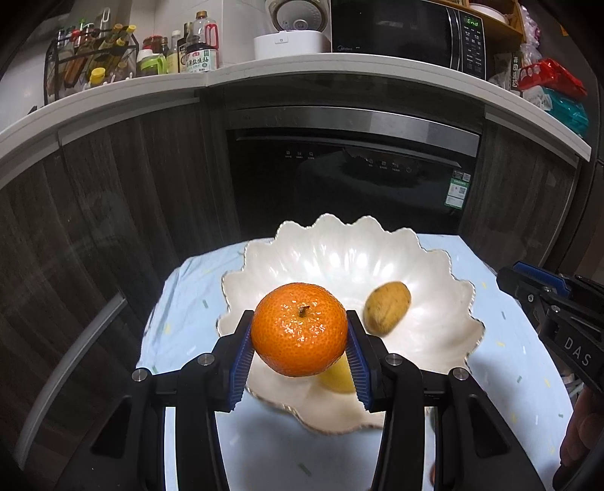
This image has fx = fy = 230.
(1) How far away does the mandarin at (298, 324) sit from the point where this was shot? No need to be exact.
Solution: 0.09 m
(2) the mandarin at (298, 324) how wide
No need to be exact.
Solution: 0.04 m
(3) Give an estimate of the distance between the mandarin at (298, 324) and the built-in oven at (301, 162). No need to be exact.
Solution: 0.48 m
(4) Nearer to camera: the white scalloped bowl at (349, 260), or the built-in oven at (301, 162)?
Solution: the white scalloped bowl
